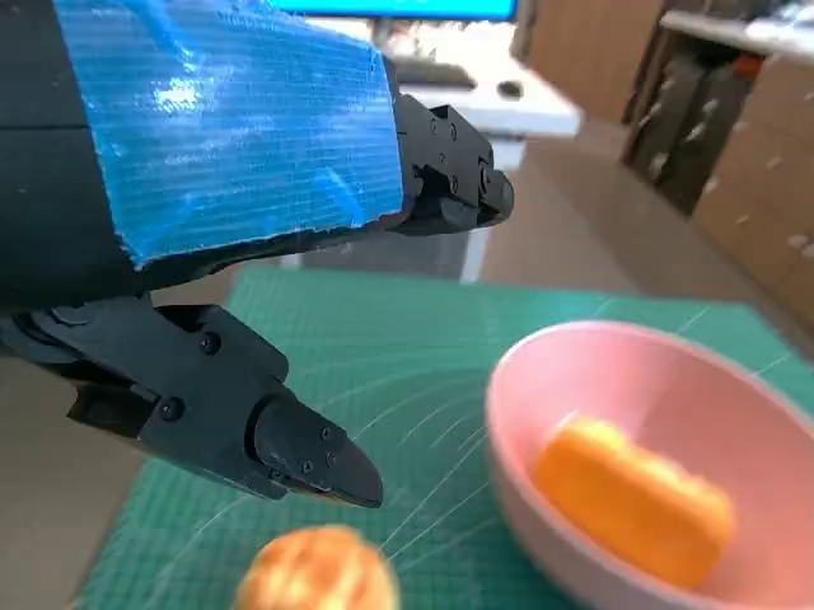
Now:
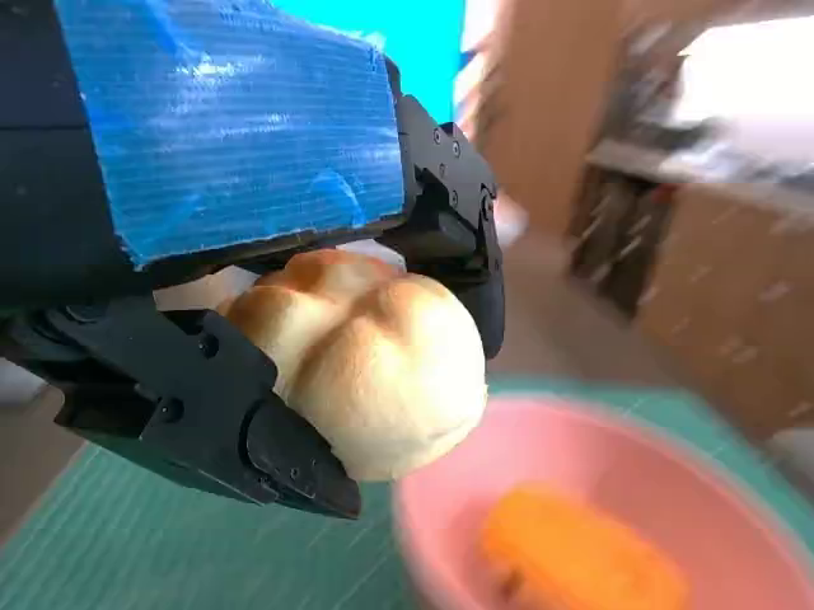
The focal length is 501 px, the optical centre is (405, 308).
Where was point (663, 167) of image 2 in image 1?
[747, 34]
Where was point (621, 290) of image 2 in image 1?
[679, 183]
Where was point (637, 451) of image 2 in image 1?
[698, 371]
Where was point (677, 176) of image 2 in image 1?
[764, 43]
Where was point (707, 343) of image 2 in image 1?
[771, 239]
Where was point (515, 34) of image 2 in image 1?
out of view
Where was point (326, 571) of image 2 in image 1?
[413, 468]
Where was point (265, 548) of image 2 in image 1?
[359, 449]
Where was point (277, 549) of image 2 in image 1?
[370, 450]
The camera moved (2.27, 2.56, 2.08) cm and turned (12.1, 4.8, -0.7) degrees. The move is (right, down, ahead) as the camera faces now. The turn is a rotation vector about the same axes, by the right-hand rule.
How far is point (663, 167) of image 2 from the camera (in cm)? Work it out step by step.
Match in image 1: (747, 34)
Lens distortion: small
Without the rotation = (747, 34) rotated by (-12.1, -4.8, 0.7) degrees = (667, 172)
Parallax in y = 172 - 167 = 5 px, too small to triangulate
Depth ≈ 249.8 cm
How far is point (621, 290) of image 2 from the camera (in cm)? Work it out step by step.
Match in image 1: (679, 183)
Lens distortion: small
Without the rotation = (679, 183) rotated by (-12.1, -4.8, 0.7) degrees = (621, 297)
Parallax in y = 297 - 290 = 7 px, too small to triangulate
Depth ≈ 262.9 cm
